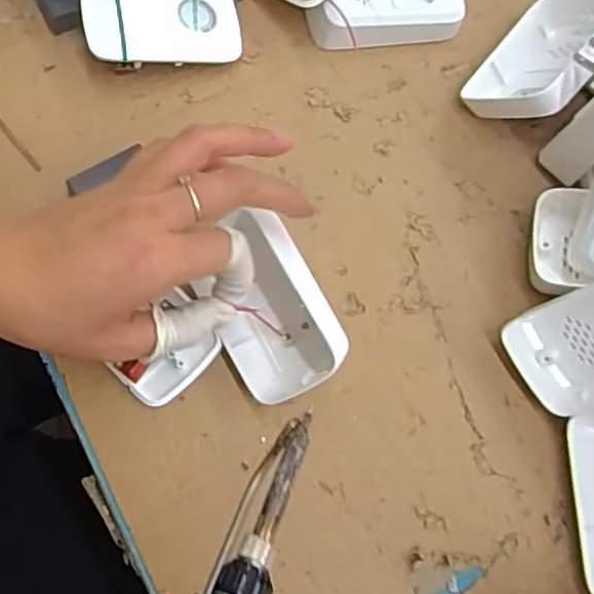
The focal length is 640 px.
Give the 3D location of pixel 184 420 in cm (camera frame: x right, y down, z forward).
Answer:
(-6.3, 6.7, 34.5)

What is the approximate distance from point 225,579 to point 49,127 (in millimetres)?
270

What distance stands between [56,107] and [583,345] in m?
0.33

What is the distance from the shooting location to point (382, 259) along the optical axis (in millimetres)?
394

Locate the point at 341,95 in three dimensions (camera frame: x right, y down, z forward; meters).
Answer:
(0.023, -0.125, 0.412)

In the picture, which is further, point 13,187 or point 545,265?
point 545,265

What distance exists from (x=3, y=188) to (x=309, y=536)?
0.839 feet

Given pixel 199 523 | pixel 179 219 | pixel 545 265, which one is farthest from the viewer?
pixel 545 265

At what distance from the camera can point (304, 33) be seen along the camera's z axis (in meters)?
0.42

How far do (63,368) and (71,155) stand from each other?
0.414 feet

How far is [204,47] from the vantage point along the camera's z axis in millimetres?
380

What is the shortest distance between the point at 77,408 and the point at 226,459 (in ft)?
0.28

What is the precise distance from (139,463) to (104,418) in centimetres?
3.1

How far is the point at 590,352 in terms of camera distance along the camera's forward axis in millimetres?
390

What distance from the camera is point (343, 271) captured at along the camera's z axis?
386mm

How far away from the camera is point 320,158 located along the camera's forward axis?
0.40 m

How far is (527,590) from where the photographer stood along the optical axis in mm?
370

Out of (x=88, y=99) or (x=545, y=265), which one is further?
(x=545, y=265)

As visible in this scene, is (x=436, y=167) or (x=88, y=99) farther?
(x=436, y=167)

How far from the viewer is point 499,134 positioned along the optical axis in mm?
434

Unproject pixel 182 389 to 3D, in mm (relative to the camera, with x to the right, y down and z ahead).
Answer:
(-64, 50, 342)

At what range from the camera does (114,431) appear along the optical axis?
338mm

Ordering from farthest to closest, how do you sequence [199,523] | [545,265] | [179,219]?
[545,265] > [199,523] > [179,219]
